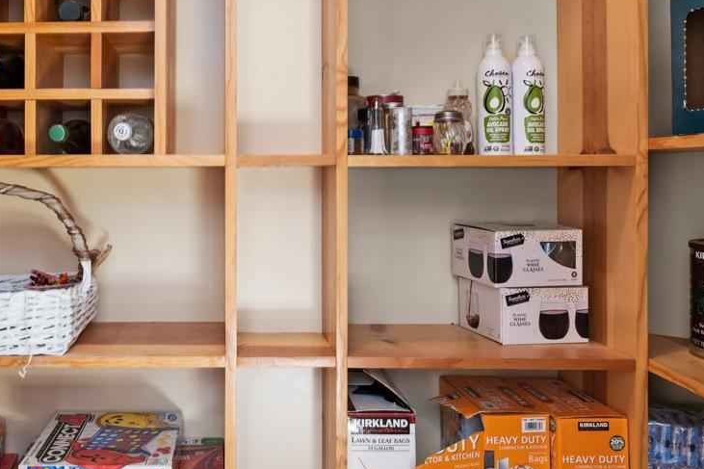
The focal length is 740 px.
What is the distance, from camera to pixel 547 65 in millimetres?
1730

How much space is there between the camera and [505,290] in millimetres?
1550

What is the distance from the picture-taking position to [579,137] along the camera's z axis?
1.70 meters

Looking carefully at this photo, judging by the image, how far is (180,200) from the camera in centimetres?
160

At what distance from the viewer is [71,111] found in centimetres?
155

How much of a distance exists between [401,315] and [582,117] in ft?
1.87

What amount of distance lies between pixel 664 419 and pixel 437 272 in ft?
1.60

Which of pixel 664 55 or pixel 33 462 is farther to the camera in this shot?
pixel 664 55

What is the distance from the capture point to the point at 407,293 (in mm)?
1709

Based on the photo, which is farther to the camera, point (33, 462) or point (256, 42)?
point (256, 42)

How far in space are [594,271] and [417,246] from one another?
350mm

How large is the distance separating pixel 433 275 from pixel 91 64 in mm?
879

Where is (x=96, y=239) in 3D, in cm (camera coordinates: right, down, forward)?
(-58, 1, 157)

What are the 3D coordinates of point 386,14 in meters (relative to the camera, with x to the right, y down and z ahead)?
(0.07, -0.49, 1.65)

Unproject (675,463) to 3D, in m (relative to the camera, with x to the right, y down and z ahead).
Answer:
(0.56, 0.40, 1.53)

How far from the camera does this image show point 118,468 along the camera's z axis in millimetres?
1364

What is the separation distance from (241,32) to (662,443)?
3.73 ft

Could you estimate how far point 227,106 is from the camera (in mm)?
1297

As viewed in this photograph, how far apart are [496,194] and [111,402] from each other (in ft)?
3.23

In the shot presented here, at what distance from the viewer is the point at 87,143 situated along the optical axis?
1358 mm
